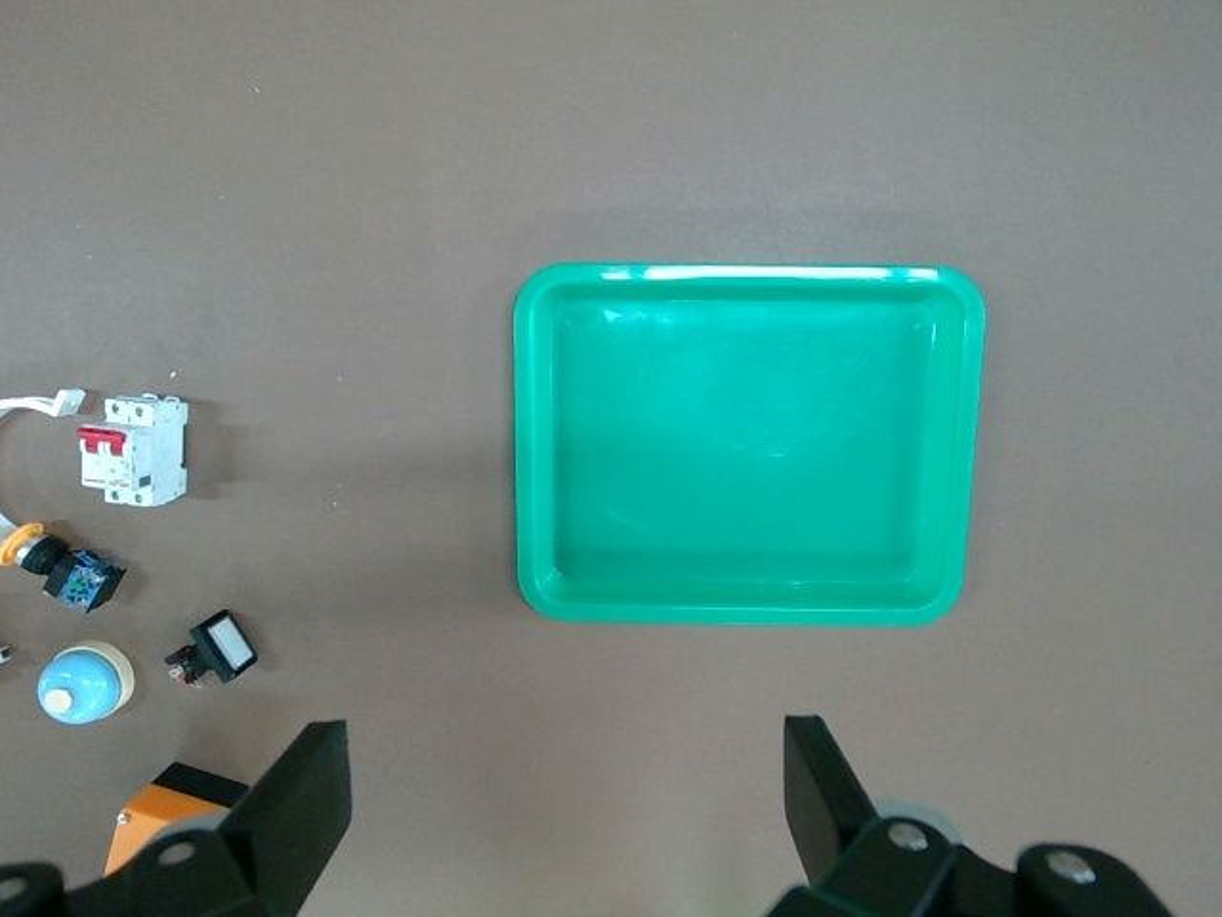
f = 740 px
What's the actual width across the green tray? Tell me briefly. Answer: The green tray is roughly 328 mm across.
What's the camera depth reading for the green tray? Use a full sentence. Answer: The distance between the camera and the green tray comes out to 559 mm.
